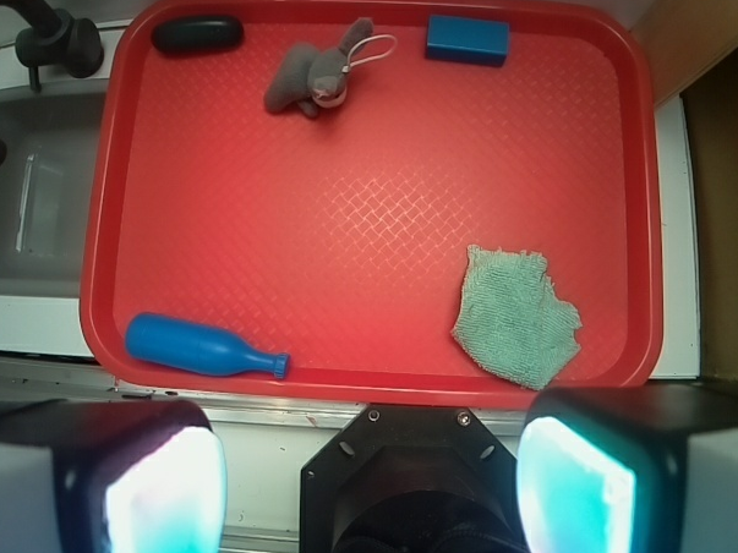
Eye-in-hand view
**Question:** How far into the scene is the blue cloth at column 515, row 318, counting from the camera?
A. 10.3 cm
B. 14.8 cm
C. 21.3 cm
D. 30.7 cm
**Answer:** D

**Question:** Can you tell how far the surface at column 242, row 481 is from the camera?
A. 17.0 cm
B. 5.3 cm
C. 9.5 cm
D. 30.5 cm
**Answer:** D

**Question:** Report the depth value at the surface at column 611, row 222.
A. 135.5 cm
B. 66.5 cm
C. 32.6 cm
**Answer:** C

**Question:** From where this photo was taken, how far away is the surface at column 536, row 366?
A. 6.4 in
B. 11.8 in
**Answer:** B

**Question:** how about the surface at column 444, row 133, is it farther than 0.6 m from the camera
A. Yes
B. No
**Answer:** B

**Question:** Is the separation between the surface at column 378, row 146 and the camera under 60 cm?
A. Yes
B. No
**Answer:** A

